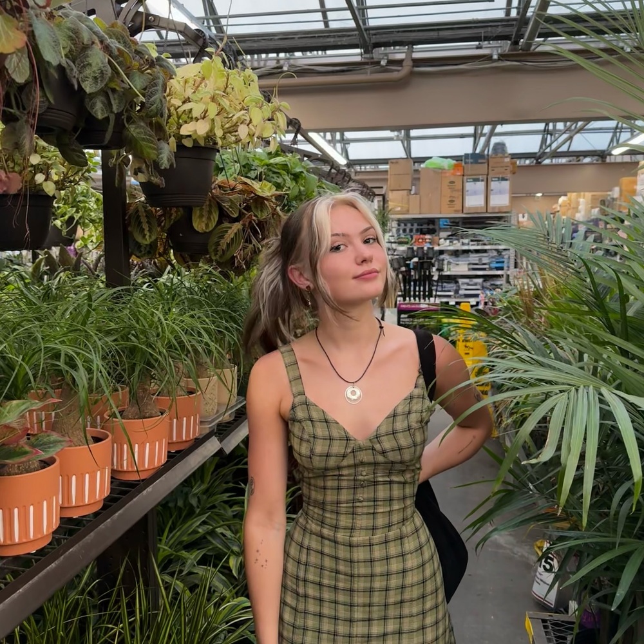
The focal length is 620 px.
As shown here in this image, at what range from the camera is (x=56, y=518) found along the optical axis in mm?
970

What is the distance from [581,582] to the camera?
3.86 ft

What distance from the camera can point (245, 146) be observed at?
1.69 meters

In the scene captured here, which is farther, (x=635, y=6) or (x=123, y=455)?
(x=123, y=455)

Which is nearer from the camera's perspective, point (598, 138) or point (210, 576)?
point (210, 576)

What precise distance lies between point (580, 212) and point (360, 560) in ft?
31.6

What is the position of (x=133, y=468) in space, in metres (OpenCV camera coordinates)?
(-0.37, 0.29, 1.21)

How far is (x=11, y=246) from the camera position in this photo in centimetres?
147

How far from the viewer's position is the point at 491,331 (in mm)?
1243

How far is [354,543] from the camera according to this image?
1220mm

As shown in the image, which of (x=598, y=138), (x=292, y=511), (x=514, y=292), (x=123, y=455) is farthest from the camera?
(x=598, y=138)

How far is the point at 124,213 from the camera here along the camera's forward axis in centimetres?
168

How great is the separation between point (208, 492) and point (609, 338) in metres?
1.74

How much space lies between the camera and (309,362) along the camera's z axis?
52.4 inches

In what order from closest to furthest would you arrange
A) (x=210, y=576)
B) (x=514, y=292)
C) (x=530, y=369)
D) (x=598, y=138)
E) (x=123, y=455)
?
1. (x=530, y=369)
2. (x=123, y=455)
3. (x=210, y=576)
4. (x=514, y=292)
5. (x=598, y=138)

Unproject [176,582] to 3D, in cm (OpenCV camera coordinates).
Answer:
(-43, 77, 184)

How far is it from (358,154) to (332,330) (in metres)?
11.2

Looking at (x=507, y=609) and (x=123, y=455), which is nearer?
(x=123, y=455)

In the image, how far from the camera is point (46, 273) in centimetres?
205

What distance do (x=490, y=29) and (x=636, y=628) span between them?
614 centimetres

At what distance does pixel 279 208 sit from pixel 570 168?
11.7 m

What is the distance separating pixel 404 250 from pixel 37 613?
6643mm

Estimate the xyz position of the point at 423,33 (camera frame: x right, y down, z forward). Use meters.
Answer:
(1.01, -2.87, 6.16)
